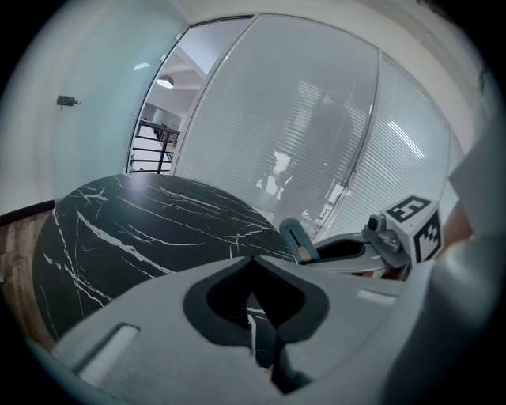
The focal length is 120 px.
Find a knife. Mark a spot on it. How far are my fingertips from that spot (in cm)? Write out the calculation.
Where the fingertips would meet: at (260, 255), depth: about 11.0 cm
Knife: at (299, 240), depth: about 14.1 cm
Ahead = object depth - fingertip depth = 14.1 - 11.0 = 3.1 cm
Right of the fingertips: about 5.2 cm
Down from the fingertips: about -0.3 cm
Total distance = sqrt(ahead^2 + right^2 + down^2) = sqrt(3.1^2 + 5.2^2 + (-0.3)^2) = 6.1 cm
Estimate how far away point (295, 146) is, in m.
0.629
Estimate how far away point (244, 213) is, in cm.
59.3
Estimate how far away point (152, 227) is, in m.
0.258
